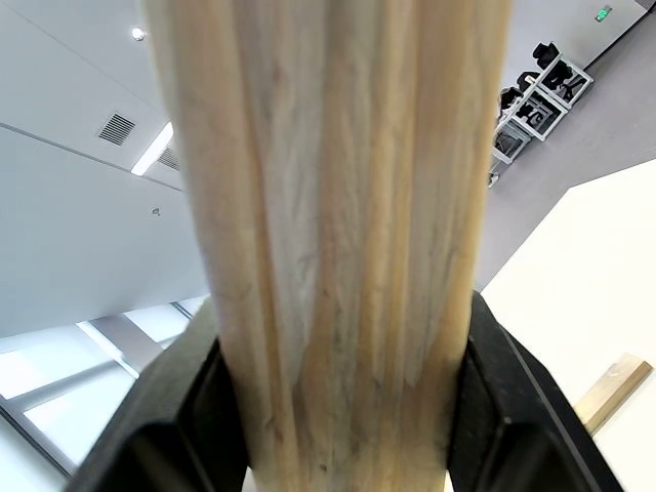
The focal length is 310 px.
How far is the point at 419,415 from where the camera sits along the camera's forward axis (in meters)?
0.064

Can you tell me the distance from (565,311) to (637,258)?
10.4 centimetres

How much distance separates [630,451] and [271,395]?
0.319 m

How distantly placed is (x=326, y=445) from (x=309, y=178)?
0.055m

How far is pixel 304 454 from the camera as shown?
6.7 centimetres

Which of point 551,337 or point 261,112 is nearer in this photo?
point 261,112

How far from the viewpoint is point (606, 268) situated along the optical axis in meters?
0.421

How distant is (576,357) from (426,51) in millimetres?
434

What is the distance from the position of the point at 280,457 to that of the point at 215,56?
0.074 meters

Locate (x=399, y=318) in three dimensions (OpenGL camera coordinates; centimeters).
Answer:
(1.1, -1.1, -5.8)

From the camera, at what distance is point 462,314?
5.8 cm

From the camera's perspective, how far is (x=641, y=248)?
38.6cm

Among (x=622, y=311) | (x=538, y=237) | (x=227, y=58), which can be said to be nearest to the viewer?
(x=227, y=58)

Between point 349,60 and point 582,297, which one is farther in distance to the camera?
point 582,297

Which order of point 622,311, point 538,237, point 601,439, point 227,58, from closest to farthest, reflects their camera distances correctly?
1. point 227,58
2. point 601,439
3. point 622,311
4. point 538,237

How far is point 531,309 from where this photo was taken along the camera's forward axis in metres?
0.508

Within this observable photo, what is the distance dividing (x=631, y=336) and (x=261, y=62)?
1.387 feet

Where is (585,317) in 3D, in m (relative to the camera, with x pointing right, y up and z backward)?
(0.310, -0.071, -0.393)

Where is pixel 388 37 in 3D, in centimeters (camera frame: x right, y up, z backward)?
(0.7, 3.1, -4.3)

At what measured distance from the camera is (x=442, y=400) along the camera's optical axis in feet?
0.204

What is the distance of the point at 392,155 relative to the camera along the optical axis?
49mm

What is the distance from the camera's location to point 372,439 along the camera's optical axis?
6.7 cm

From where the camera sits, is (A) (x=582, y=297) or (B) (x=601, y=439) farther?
(A) (x=582, y=297)
